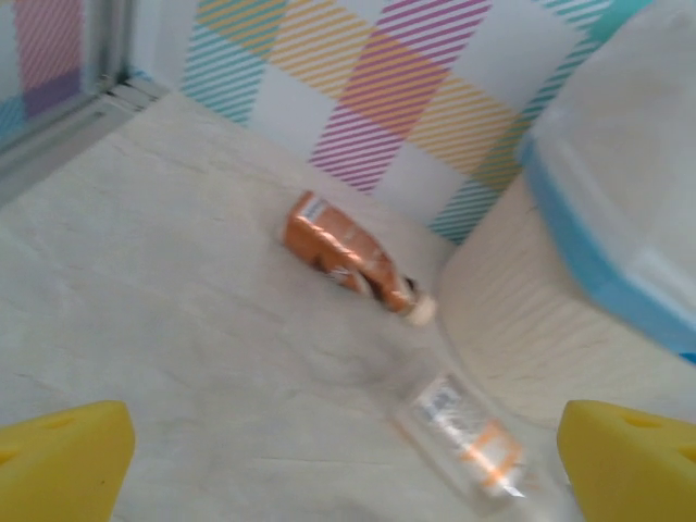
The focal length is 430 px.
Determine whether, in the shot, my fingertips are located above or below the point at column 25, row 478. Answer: Above.
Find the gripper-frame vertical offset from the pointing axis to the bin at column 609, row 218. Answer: Down 25 mm.
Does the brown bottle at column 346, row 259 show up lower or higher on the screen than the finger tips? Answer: Higher.
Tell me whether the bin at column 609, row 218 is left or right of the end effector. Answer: Right.
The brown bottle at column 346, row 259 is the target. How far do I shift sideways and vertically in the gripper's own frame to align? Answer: Right 4 mm, then down 87 mm.
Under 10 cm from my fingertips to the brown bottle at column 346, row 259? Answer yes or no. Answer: No.
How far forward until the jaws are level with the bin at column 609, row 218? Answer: 199 mm.
